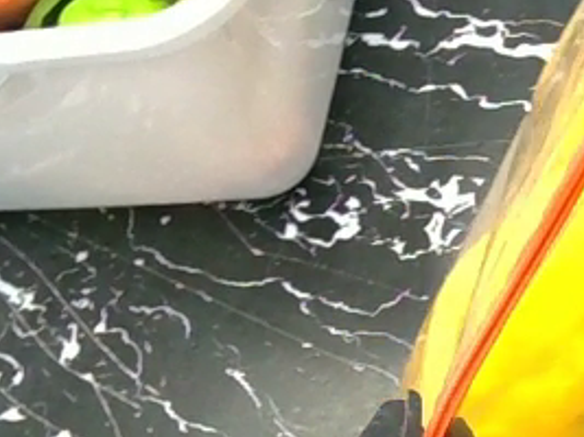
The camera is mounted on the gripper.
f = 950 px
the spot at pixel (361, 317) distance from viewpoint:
0.438 m.
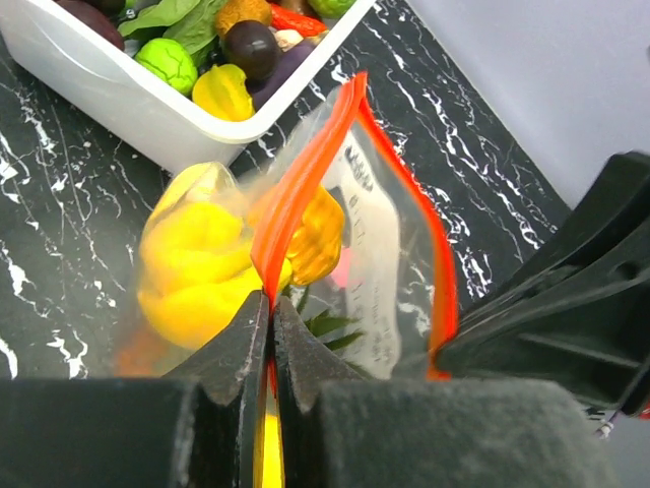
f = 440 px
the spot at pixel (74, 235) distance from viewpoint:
0.397 m.
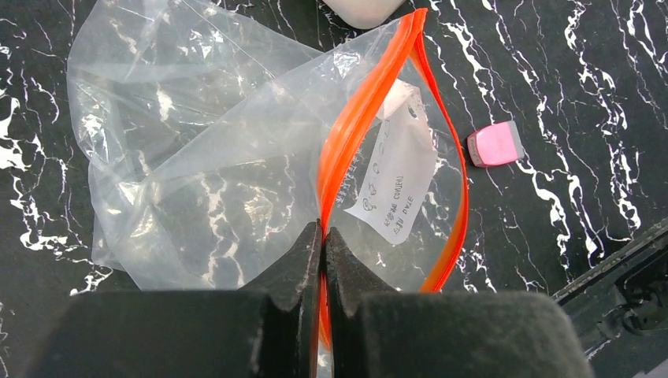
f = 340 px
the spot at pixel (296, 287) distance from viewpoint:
0.083 m.
